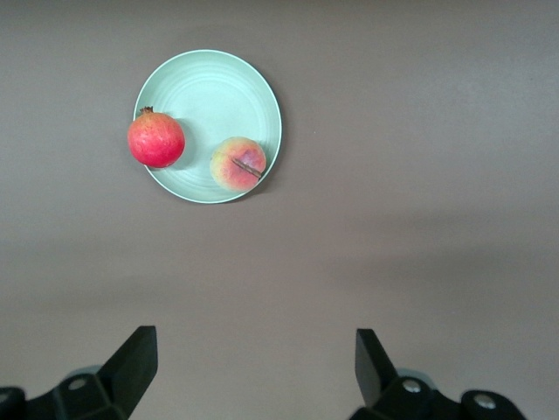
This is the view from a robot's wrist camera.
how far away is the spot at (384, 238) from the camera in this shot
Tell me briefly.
I'd say 54.5 cm.
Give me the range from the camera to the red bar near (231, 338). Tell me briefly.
There isn't a red bar in this view.
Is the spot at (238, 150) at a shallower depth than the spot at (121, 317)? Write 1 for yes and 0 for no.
1
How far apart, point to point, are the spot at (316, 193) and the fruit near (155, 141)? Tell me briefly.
Roughly 25.2 cm in a straight line.
